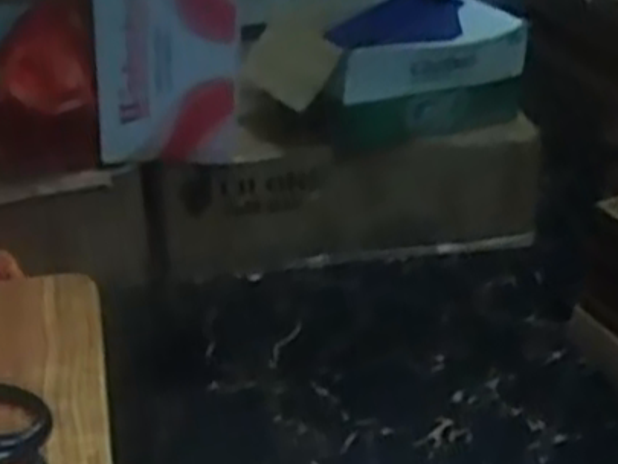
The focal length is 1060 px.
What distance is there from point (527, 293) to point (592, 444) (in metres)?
0.410

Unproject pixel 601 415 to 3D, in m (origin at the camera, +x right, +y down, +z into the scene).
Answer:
(0.461, 0.292, 1.712)

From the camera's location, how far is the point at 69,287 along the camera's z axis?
661mm

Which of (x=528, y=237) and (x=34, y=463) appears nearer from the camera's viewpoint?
(x=34, y=463)

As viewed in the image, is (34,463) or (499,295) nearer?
(34,463)

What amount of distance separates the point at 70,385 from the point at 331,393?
1213 millimetres

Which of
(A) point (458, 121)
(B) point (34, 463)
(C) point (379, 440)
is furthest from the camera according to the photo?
(A) point (458, 121)

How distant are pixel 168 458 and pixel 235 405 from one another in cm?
16.2

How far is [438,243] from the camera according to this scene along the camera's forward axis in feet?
6.980

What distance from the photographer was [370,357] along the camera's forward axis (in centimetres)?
184.0

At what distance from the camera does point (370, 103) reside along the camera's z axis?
1888mm

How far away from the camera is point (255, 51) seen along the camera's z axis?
2062 millimetres

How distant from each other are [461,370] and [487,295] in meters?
0.231

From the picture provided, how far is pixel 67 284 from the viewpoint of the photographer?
26.10 inches

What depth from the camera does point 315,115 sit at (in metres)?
1.850

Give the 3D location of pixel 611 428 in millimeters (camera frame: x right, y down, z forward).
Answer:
(469, 307, 1689)

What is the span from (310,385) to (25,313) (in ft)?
3.857

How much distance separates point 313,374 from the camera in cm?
180.3

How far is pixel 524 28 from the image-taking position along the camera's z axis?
6.346 feet

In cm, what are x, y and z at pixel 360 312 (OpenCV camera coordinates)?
(9.3, 14.7, 194.5)

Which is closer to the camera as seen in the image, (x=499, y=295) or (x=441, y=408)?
(x=441, y=408)

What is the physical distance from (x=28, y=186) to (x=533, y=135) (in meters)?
0.953

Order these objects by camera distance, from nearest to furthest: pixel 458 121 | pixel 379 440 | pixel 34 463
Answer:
pixel 34 463 → pixel 379 440 → pixel 458 121
